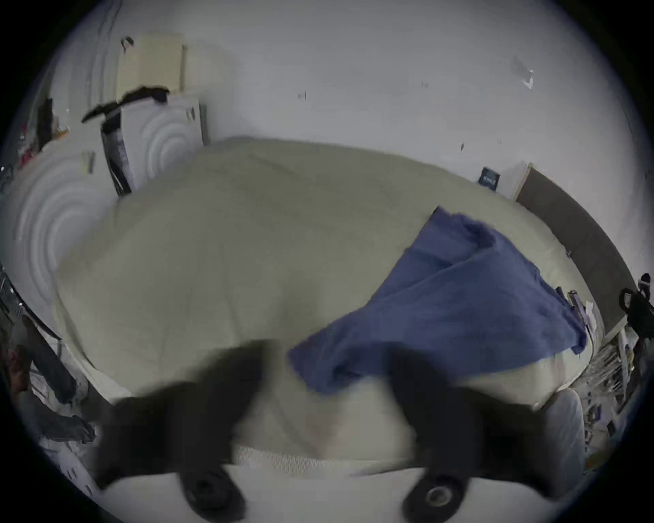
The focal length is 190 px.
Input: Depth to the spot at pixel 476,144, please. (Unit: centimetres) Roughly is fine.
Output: Around 81 centimetres
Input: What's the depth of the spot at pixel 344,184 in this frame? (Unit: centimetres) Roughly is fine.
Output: Around 47 centimetres
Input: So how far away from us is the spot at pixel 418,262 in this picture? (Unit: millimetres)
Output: Around 246 millimetres
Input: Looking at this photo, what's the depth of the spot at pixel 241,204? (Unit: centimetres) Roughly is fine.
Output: Around 36 centimetres
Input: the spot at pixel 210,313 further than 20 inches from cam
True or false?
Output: False
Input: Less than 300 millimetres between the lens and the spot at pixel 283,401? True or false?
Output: True
